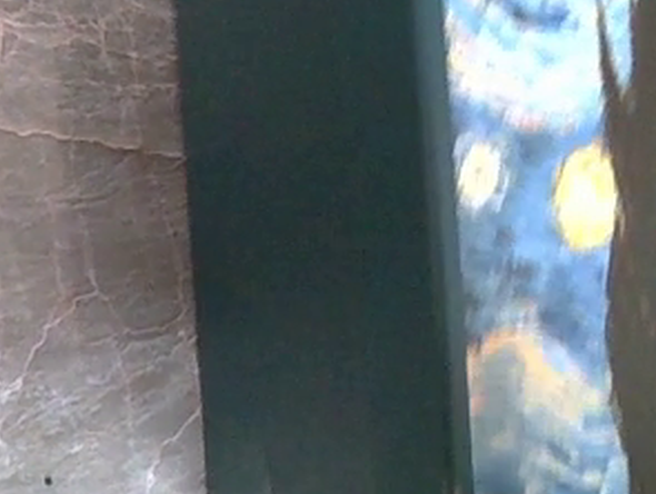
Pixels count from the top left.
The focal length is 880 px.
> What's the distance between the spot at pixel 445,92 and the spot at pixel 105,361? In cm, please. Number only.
8.5
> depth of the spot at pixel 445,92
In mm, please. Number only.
96
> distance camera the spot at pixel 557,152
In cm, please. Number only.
10.3
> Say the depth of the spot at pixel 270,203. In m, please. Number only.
0.129
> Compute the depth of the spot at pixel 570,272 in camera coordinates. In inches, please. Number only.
4.1
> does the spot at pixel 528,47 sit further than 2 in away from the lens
Yep
